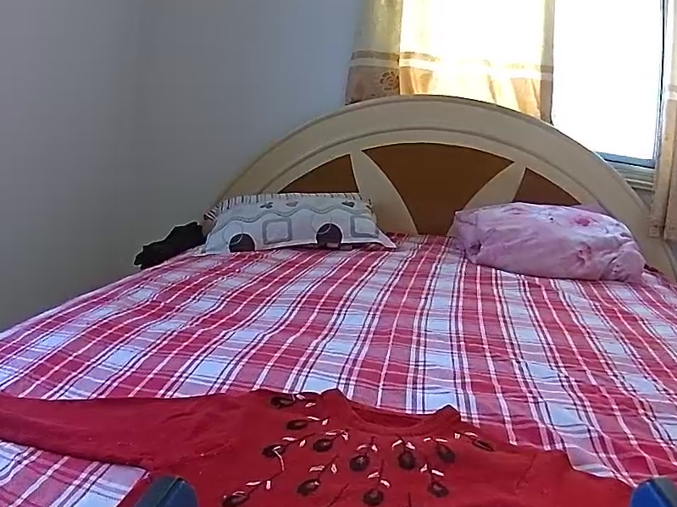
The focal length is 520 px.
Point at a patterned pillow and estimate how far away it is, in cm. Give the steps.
Position in the image: (329, 221)
Opposite edges: (212, 224), (375, 219)
Size in pixels = sqrt((375 - 212)^2 + (224 - 219)^2) = 163 px
Physical size: about 51.2 cm
Distance = focal length * physical size / size in pixels = 520 * 51.2 / 163 = 163.3 cm
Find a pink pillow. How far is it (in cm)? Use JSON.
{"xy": [541, 240], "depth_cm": 143.0}
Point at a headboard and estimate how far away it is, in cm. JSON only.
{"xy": [423, 157], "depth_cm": 181.1}
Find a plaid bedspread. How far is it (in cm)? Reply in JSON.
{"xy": [629, 378], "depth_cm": 78.0}
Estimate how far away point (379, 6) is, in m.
1.679
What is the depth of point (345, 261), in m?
1.411
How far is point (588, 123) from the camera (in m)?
1.776
